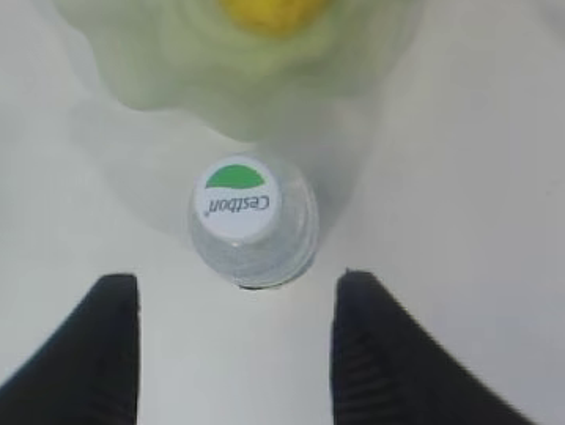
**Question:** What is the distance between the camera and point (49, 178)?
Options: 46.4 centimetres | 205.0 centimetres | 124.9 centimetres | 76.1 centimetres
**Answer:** 46.4 centimetres

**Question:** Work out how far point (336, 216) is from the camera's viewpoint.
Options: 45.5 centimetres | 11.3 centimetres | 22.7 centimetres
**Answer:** 45.5 centimetres

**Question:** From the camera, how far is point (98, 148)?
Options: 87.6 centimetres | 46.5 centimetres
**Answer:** 46.5 centimetres

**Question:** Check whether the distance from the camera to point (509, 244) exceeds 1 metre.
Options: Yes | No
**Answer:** No

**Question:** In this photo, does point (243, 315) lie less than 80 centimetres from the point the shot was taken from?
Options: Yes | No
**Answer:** Yes

